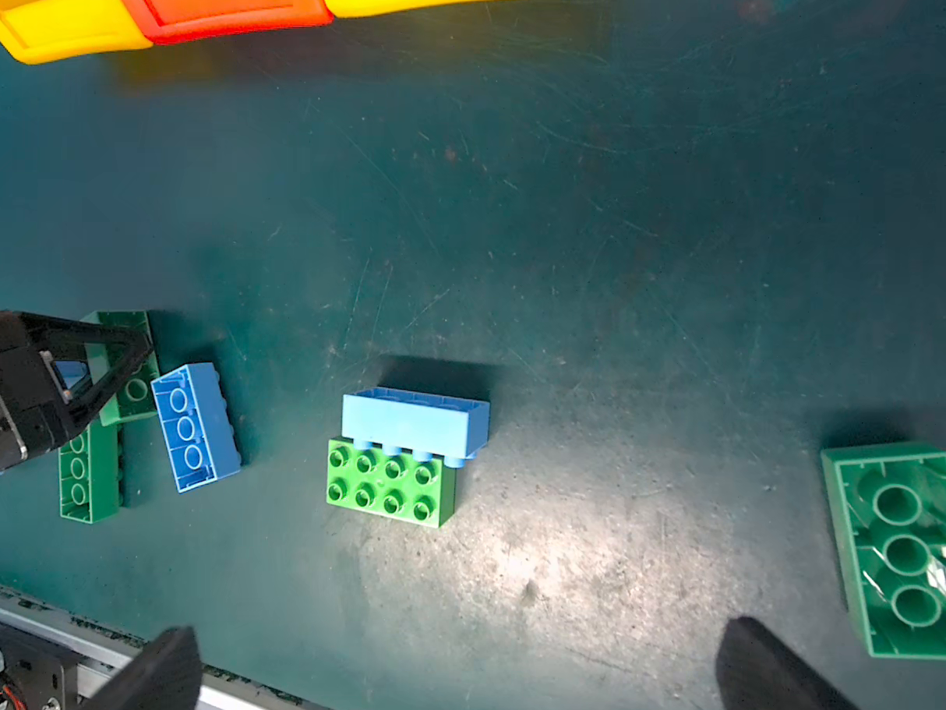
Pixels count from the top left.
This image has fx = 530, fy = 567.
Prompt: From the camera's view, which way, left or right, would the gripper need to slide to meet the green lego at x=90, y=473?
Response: Left.

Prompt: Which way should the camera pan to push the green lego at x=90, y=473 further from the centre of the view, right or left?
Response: Right.

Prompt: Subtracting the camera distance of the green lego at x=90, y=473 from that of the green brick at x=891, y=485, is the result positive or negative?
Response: Negative.

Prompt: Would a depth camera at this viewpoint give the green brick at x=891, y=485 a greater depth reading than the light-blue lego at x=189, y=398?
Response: No.

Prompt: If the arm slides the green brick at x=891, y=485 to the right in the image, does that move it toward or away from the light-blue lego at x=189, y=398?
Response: Away from.

